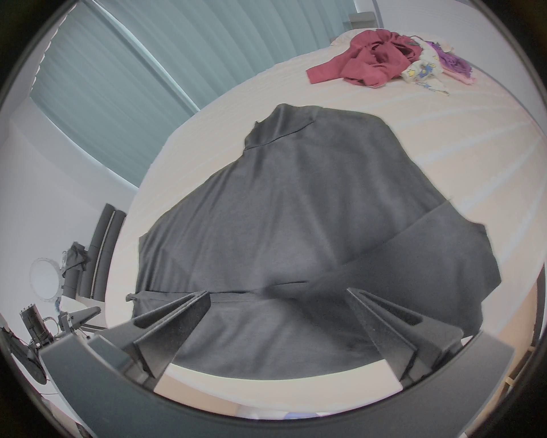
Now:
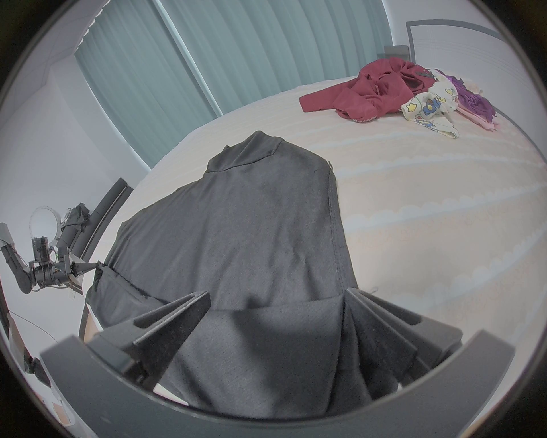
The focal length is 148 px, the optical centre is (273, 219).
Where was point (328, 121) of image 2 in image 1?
[345, 89]
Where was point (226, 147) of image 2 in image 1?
[257, 123]
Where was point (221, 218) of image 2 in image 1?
[306, 181]
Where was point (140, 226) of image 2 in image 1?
[171, 231]
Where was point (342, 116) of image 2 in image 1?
[356, 83]
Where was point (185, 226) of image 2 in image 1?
[256, 204]
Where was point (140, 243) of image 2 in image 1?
[186, 247]
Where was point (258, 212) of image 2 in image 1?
[346, 166]
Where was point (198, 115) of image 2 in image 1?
[173, 116]
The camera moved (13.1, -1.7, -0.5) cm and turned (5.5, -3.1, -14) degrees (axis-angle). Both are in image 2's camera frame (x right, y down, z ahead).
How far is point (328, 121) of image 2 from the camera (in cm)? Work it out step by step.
Same point in image 1: (345, 89)
Lens distortion: too large to triangulate
Estimated depth ≈ 27.9 cm
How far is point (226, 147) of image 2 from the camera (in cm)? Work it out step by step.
Same point in image 1: (257, 123)
Lens distortion: too large to triangulate
Estimated depth ≈ 30.3 cm
